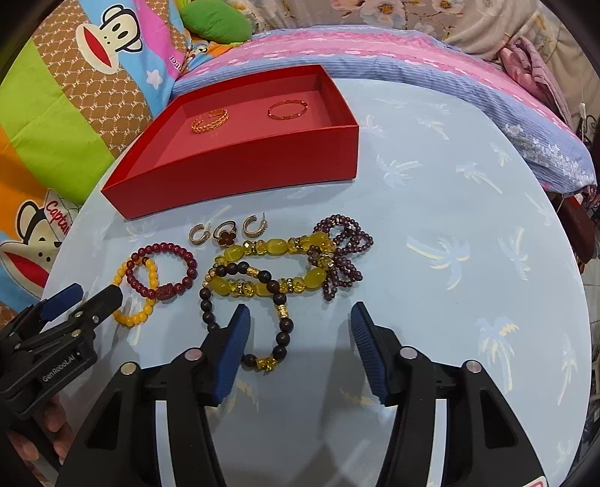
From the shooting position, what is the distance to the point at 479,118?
24.6 centimetres

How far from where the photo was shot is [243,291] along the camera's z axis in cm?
14.2

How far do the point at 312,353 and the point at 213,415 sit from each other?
0.072 metres

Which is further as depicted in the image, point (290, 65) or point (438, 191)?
point (290, 65)

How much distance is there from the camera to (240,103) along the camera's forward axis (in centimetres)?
31.1

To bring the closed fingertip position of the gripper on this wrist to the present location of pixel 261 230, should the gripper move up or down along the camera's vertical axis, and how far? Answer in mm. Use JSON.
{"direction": "up", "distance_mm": 52}

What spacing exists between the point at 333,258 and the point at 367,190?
3.06 inches

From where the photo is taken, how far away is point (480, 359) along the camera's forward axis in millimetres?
100

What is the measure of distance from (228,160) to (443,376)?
0.592 ft

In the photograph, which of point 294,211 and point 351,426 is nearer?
point 351,426

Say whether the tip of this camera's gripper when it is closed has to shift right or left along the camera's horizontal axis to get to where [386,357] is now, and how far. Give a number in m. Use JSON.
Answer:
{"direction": "right", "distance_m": 0.030}

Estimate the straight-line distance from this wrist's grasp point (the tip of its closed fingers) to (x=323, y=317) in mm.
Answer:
12

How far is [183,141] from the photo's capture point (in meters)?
0.271

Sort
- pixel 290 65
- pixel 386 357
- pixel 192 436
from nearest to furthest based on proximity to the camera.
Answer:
pixel 192 436 → pixel 386 357 → pixel 290 65

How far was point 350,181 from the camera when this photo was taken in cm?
18.5

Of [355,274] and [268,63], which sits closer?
[355,274]

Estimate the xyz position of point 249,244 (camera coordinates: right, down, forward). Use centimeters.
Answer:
(-3.6, -0.5, 15.9)

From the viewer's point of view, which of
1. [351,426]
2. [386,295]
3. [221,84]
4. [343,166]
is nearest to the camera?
[351,426]

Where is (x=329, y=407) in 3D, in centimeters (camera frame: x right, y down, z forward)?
(1.5, 8.3, 10.4)

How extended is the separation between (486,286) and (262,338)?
0.154m

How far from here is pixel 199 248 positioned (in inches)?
6.69

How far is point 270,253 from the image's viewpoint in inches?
6.25

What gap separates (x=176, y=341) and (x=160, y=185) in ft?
0.419

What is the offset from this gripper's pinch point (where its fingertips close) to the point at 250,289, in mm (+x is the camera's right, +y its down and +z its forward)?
(-32, -14, 12)

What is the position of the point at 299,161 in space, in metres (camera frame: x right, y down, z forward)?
(-0.002, -0.068, 0.164)

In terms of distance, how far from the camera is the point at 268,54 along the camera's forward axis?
1.379 feet

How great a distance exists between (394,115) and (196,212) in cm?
26.1
